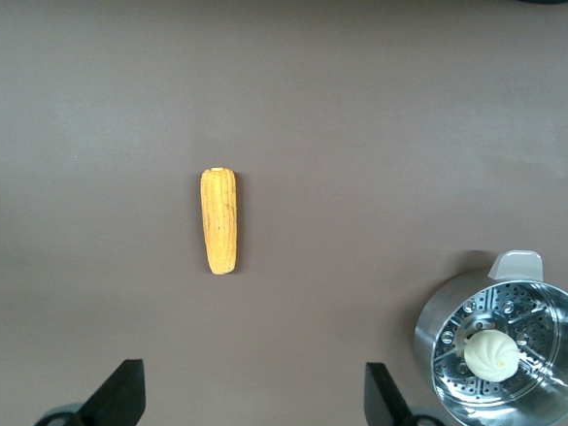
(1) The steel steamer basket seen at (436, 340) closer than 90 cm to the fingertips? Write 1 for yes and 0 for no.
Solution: 1
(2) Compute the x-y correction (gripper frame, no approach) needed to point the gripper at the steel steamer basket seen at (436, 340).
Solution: right: 22.8 cm, down: 12.9 cm
